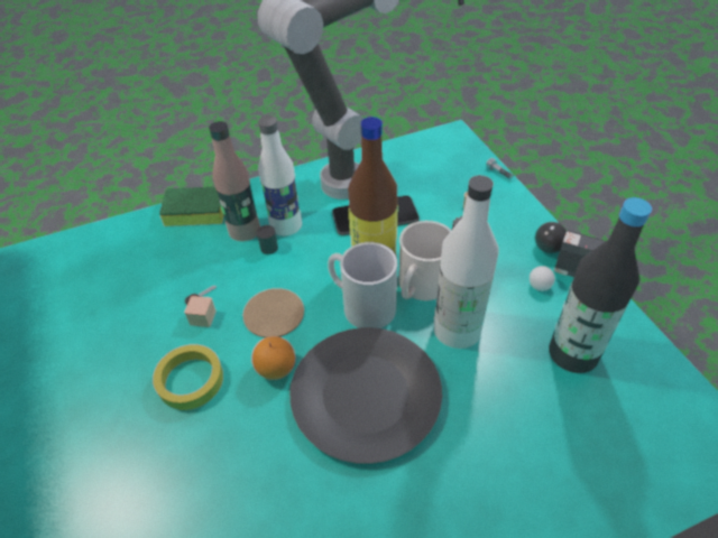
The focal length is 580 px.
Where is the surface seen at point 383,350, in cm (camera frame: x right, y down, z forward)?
(3.7, 12.6, 89.2)

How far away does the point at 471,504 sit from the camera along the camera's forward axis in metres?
0.741

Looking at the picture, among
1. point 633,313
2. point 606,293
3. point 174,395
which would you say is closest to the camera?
point 606,293

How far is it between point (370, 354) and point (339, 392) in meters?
0.080

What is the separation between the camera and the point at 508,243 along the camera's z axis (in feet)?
3.429

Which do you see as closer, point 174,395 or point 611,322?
point 611,322

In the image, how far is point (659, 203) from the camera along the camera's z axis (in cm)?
216.4

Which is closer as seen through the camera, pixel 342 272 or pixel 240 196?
pixel 342 272

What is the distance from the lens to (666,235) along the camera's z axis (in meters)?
2.051

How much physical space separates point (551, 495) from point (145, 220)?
0.854 meters

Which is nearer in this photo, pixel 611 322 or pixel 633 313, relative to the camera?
pixel 611 322

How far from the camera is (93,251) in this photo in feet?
3.504

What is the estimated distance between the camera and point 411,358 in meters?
0.878

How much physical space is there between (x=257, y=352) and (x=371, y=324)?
0.615 feet

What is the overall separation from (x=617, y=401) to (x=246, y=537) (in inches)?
21.41

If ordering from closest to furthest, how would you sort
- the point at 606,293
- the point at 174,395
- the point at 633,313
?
the point at 606,293 → the point at 174,395 → the point at 633,313

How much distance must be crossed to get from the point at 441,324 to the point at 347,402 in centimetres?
18.5

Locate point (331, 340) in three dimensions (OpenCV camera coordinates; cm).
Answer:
(-4.3, 11.1, 90.2)

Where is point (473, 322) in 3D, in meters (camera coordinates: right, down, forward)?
(0.170, 0.079, 0.853)

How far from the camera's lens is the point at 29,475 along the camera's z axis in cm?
78.7

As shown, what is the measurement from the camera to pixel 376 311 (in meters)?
0.893

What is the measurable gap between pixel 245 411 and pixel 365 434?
179 millimetres

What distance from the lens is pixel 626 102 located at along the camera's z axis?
2.611 metres
